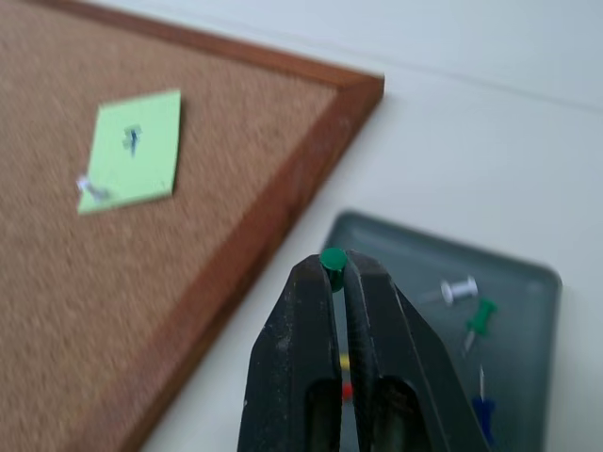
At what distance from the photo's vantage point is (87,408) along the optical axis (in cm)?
13.5

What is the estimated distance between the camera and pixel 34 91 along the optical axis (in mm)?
243

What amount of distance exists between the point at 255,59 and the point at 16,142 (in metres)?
0.152

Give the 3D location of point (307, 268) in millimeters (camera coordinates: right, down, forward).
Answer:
(3, 10, 84)

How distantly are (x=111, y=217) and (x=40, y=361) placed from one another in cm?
6.9

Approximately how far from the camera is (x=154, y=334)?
0.146 m

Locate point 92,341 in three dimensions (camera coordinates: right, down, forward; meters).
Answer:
(-0.082, 0.046, 0.148)

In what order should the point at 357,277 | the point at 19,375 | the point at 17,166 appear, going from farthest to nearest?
the point at 17,166
the point at 19,375
the point at 357,277

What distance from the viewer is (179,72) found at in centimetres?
23.5

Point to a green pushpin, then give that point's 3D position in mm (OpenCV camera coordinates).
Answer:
[332, 256], at (9, 8, 93)

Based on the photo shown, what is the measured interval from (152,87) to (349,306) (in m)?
0.209

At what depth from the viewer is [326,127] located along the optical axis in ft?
0.632

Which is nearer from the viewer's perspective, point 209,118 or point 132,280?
point 132,280

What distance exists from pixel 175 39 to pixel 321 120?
5.31 inches

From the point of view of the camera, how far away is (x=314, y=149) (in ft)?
0.609

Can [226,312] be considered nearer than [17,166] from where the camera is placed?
Yes

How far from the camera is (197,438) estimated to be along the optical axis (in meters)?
0.132

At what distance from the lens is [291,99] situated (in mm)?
209
